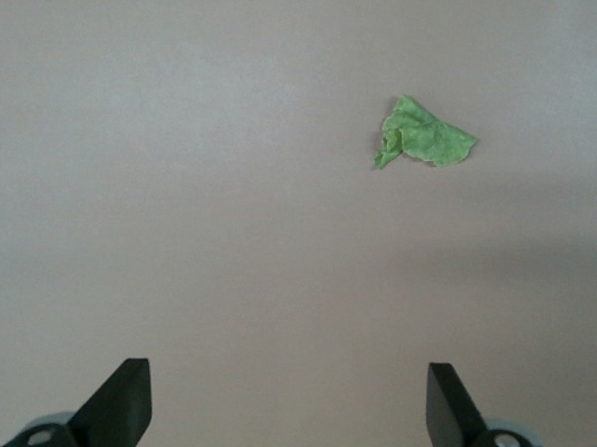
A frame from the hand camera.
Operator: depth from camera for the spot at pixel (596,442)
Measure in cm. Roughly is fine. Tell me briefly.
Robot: Roughly 64 centimeters from the viewpoint.
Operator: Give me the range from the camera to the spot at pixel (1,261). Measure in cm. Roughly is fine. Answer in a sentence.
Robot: It's roughly 71 centimeters from the lens.
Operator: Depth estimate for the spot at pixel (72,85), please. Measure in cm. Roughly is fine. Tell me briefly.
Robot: 65 centimeters or so.
